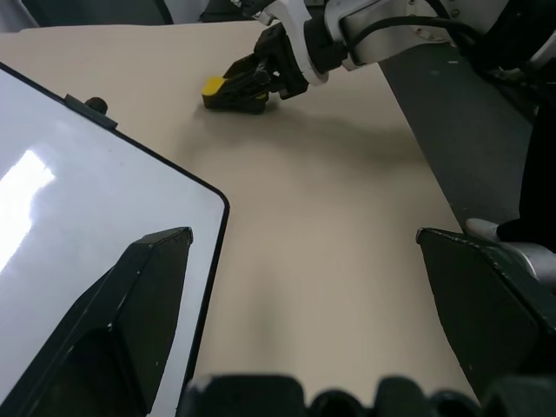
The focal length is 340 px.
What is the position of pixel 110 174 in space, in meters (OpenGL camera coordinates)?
(-0.094, 0.021, -0.191)

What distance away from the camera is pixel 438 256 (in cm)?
9.3

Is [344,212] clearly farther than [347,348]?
Yes

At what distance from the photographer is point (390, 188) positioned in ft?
0.922

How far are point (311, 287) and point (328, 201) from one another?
0.078 m

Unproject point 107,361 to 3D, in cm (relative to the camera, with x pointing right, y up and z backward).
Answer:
(-3.1, -2.7, -6.1)

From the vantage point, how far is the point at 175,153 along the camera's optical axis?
31.7 centimetres

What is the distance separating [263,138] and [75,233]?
0.203m

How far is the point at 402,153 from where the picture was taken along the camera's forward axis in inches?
12.19

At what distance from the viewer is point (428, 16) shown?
0.238 metres

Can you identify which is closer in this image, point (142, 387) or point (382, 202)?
point (142, 387)

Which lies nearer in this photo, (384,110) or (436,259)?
(436,259)

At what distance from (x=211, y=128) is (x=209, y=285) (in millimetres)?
191

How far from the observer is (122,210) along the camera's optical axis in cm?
18.4

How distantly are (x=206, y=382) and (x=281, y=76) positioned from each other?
0.289 metres

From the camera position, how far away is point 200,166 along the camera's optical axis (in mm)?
305

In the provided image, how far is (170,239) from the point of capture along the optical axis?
0.281ft

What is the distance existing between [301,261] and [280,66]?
0.172 meters

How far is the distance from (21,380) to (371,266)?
207mm

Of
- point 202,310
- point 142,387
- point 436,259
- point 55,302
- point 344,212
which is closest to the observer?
point 142,387

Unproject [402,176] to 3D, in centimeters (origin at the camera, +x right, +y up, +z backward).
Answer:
(10.5, 2.9, -28.9)

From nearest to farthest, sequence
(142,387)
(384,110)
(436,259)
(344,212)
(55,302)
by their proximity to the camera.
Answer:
(142,387) → (436,259) → (55,302) → (344,212) → (384,110)

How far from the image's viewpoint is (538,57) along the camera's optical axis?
0.225 metres
